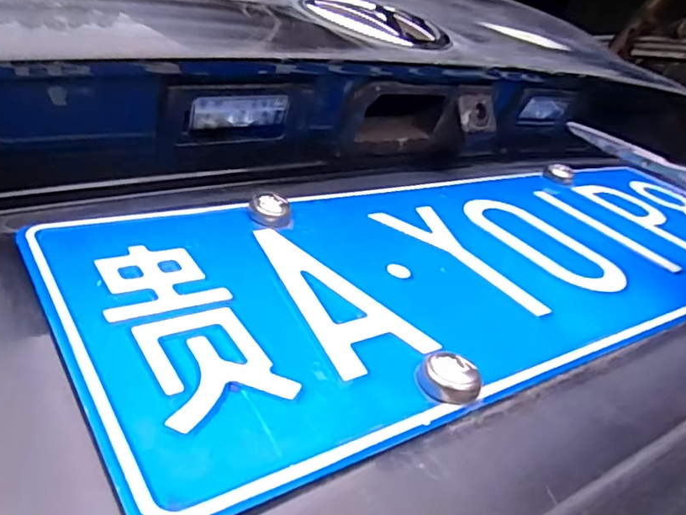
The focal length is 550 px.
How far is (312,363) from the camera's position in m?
0.167

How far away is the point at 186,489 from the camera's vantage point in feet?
0.393

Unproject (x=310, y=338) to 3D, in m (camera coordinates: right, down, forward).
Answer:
(-0.011, 0.027, 0.178)

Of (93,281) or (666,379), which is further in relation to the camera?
(666,379)

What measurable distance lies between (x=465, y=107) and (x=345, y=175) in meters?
0.079

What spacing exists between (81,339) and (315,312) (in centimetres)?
7.8

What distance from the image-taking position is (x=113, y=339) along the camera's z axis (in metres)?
0.154

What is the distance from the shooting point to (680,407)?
19.6cm

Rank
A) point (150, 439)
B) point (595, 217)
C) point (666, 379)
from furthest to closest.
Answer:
point (595, 217) > point (666, 379) > point (150, 439)

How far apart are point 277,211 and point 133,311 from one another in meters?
0.091

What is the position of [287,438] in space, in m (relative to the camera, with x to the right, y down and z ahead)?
(-0.015, 0.048, 0.141)

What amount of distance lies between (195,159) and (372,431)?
0.153 metres

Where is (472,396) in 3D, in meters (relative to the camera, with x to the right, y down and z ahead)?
(0.039, 0.043, 0.171)

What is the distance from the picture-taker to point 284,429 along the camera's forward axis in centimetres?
14.4

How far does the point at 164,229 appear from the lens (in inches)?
8.38

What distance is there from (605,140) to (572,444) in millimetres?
173

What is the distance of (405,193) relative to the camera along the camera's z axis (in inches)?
11.85

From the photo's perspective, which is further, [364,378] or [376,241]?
[376,241]

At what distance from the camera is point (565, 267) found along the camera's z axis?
0.275m

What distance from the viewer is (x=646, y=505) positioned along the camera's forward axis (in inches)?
6.17

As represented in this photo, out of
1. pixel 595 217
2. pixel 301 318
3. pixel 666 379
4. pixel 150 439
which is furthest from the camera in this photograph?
pixel 595 217

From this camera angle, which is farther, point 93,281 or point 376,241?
point 376,241

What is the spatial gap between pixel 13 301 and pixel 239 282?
0.243 ft
